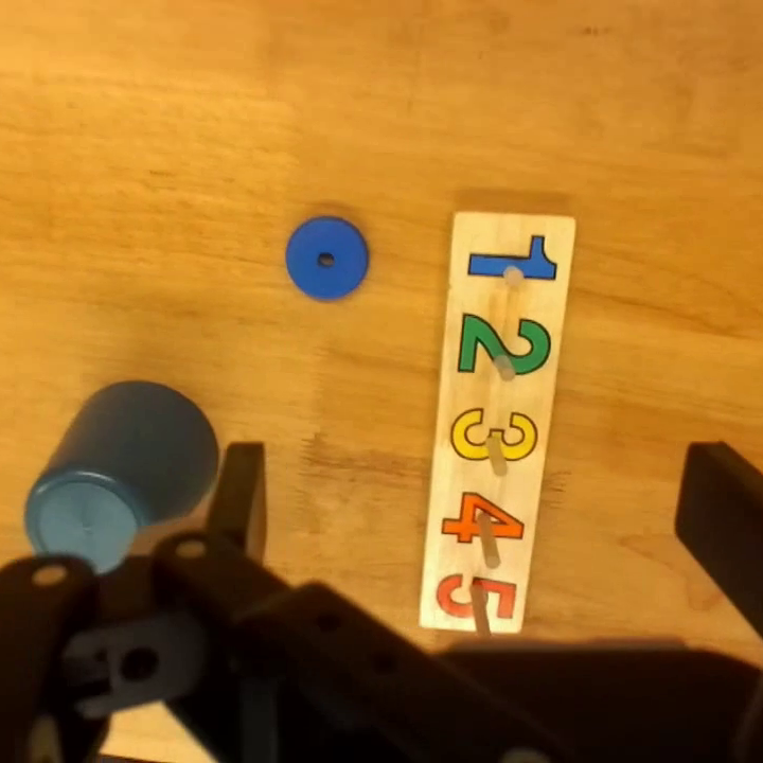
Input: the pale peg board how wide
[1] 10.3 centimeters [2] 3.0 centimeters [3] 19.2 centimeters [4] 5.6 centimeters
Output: [4]
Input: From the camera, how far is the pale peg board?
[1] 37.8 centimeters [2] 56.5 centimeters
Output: [1]
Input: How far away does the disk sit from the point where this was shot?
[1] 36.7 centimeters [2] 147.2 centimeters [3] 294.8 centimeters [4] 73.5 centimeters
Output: [1]
